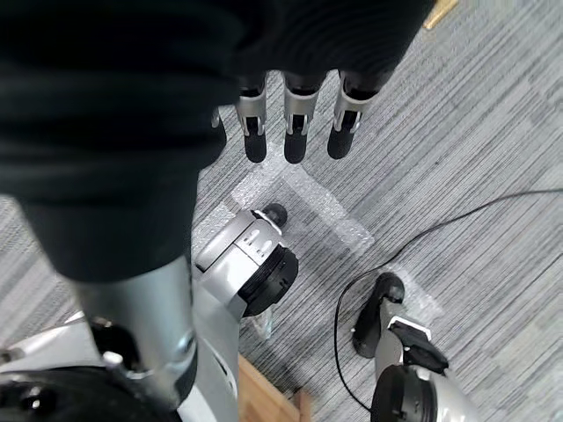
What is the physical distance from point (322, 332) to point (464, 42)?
741 mm

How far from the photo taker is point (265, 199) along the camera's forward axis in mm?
640

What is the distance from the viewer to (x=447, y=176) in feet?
1.987

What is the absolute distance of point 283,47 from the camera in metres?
0.061

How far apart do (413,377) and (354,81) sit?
31.6 centimetres

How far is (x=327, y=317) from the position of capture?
0.638 metres

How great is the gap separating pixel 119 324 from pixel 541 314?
0.866m

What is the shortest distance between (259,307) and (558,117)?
30.76 inches

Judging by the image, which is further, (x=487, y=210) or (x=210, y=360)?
(x=487, y=210)

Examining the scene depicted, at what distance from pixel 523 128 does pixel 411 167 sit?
0.851ft

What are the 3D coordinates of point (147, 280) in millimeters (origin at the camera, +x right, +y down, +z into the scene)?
(-31, 14, 64)

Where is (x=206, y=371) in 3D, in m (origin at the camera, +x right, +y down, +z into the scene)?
(-0.043, 0.094, 0.167)

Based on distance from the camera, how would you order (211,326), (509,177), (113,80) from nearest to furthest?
(113,80) → (211,326) → (509,177)

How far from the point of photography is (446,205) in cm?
60.8

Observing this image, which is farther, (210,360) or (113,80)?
(210,360)

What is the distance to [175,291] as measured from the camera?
0.071 metres

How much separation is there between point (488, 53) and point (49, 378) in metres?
0.863

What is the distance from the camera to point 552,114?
581 mm

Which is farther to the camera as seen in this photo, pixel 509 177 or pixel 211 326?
pixel 509 177

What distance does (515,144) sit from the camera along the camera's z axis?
59.1cm

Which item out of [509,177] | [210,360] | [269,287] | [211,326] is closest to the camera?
[210,360]

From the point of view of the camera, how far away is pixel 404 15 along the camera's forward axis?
6.0 cm

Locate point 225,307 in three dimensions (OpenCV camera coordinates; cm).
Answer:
(-5.0, 8.8, 27.2)
